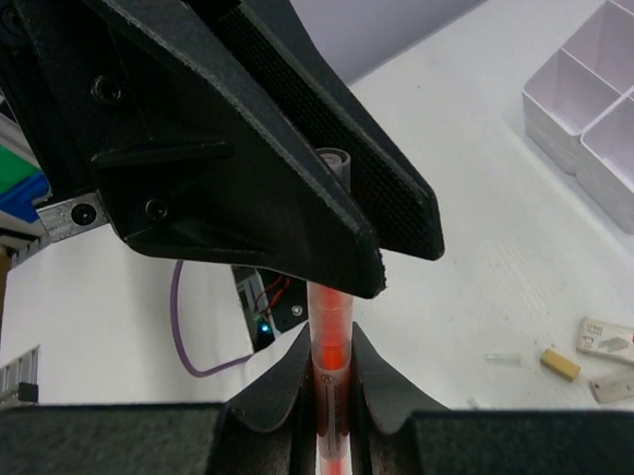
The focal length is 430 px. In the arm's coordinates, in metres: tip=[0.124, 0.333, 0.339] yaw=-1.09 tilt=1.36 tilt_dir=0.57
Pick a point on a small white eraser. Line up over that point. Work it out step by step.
Small white eraser: pixel (601, 339)
Where the gripper would land: (333, 320)
Offset right in the image ≈ 0.130 m
Offset up in the image ≈ 0.065 m, after correcting for the viewing angle (in raw pixels, the point is below the landing spot)
Image right, in the arm's axes = (cos(yaw), sin(yaw)) = (cos(-1.09), sin(-1.09)) = (0.462, -0.887)
Image up, in the arm's axes = (-sin(yaw), cos(yaw)) = (0.887, 0.462)
Move = offset right × image right + offset up × image up = 0.130 × (0.462, -0.887) + 0.065 × (0.887, 0.462) = (0.118, -0.085) m
Goal = tip + move = (0.124, 0.333) + (0.118, -0.085) = (0.242, 0.248) m
Distance to move = √(0.118² + (-0.085)²) = 0.145 m
Lined up before moving (within 0.02 m)? 0.145 ≥ 0.02, so no
